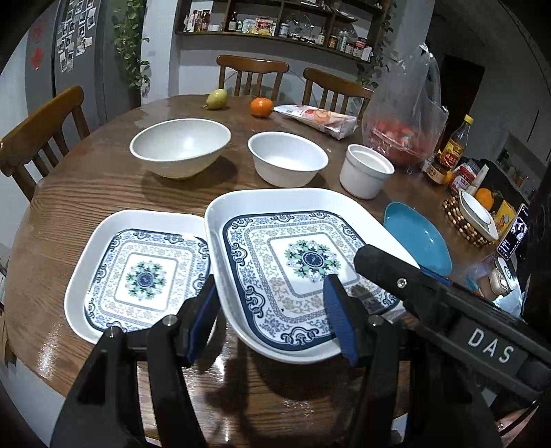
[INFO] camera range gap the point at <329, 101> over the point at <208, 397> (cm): 104.5
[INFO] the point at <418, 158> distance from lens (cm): 42.3
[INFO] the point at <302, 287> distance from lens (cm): 13.7
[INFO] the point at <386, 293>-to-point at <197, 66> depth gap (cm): 95.3
